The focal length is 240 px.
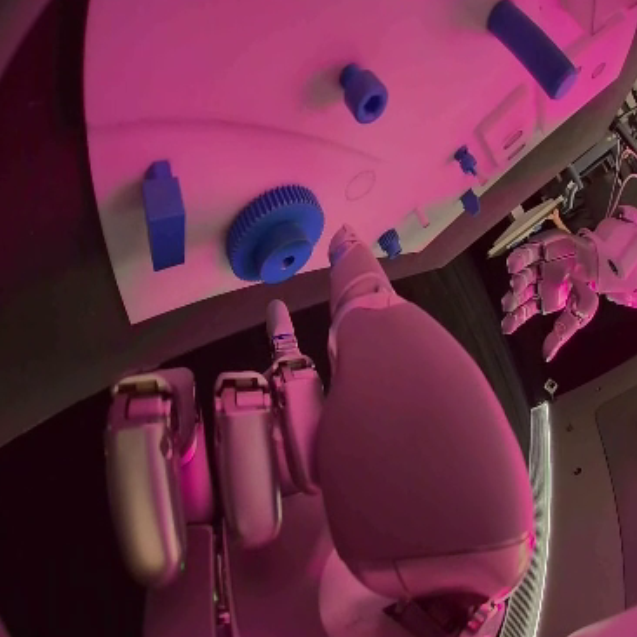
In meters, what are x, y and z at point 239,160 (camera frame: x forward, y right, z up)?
(0.090, -0.034, 0.053)

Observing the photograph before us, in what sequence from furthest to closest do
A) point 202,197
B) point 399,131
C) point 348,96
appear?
point 399,131 → point 202,197 → point 348,96

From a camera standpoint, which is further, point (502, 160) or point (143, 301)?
point (502, 160)

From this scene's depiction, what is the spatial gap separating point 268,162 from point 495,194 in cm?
40.1

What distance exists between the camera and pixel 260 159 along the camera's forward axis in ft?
0.310

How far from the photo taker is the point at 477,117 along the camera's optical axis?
0.421 ft

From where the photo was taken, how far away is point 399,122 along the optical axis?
10.9 centimetres

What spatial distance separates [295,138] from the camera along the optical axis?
93 millimetres

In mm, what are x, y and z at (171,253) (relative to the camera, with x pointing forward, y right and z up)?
(73, -51, 19)

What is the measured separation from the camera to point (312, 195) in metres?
0.130

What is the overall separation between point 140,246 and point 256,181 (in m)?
0.059

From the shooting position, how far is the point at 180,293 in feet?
0.458

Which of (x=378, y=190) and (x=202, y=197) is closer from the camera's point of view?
(x=202, y=197)

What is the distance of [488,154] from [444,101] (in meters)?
0.128

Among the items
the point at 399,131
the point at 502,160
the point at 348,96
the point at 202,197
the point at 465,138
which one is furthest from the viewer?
the point at 502,160

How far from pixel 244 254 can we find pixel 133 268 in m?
0.060

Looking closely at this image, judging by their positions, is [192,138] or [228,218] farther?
[228,218]

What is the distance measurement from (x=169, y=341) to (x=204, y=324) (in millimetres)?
33

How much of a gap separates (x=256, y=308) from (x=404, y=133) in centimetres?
18.5

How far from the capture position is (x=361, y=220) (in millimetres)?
189

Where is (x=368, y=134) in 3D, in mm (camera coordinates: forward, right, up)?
(108, 24, 77)

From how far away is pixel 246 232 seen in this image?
0.116 meters

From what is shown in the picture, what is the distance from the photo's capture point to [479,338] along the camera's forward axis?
4.848ft
